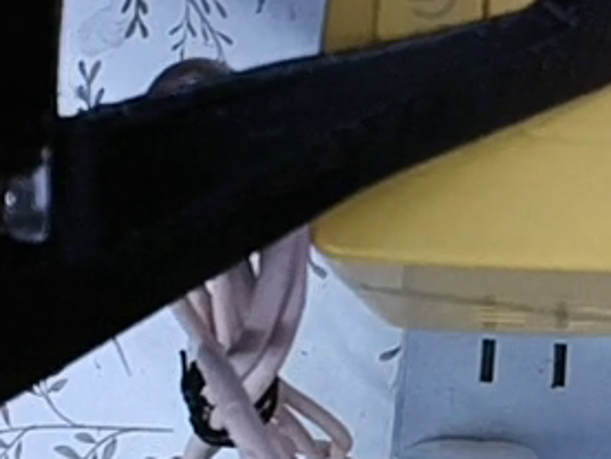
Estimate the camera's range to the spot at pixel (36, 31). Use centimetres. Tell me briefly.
Estimated at 4.2 centimeters.

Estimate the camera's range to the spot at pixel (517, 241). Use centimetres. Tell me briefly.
Estimated at 7.0 centimeters.

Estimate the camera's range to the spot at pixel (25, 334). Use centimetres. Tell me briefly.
Estimated at 5.5 centimeters.

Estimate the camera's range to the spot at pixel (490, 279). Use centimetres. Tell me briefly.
Estimated at 7.7 centimeters.

